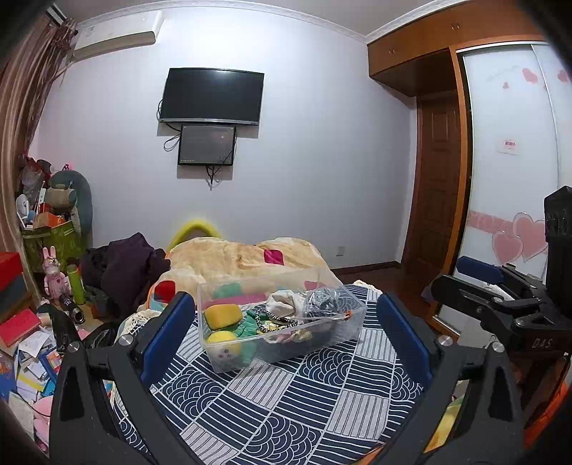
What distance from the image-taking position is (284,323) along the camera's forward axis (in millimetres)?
331

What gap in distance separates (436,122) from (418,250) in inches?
56.03

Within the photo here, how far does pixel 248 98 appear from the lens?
4.549 feet

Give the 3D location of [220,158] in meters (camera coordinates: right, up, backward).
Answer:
(-0.464, 0.514, -1.434)

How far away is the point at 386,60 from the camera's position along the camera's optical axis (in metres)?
1.443

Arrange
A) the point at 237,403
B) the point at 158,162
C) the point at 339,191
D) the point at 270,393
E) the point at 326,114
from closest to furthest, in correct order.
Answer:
the point at 237,403 < the point at 270,393 < the point at 158,162 < the point at 326,114 < the point at 339,191

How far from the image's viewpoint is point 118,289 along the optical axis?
0.552 metres

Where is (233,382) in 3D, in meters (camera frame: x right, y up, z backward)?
(-0.075, -0.217, -0.256)

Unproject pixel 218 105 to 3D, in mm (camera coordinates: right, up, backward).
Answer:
(-481, 894, -1327)

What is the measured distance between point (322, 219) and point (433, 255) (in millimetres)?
1247

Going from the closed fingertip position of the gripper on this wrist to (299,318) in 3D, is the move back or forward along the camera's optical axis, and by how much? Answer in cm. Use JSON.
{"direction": "forward", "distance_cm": 18.4}

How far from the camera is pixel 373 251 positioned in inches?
89.12

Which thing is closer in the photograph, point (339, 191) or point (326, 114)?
point (326, 114)

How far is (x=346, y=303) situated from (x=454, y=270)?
1.276 m

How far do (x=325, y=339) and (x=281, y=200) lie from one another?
1.501 meters

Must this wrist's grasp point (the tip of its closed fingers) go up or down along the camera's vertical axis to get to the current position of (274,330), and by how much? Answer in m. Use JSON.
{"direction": "down", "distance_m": 0.111}

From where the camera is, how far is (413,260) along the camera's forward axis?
2157 millimetres

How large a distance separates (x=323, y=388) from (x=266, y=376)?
0.084m

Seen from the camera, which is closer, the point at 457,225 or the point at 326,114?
the point at 457,225

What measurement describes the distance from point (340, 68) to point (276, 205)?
1.462m

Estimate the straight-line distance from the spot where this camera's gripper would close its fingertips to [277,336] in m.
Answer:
0.183

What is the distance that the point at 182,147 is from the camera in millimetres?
1322

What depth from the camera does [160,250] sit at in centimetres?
87.5

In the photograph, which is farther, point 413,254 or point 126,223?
point 413,254

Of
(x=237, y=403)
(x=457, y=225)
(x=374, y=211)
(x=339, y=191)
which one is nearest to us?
(x=237, y=403)

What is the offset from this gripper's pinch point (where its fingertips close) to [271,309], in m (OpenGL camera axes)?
(-0.025, -0.095, -0.218)

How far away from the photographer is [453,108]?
145.8 cm
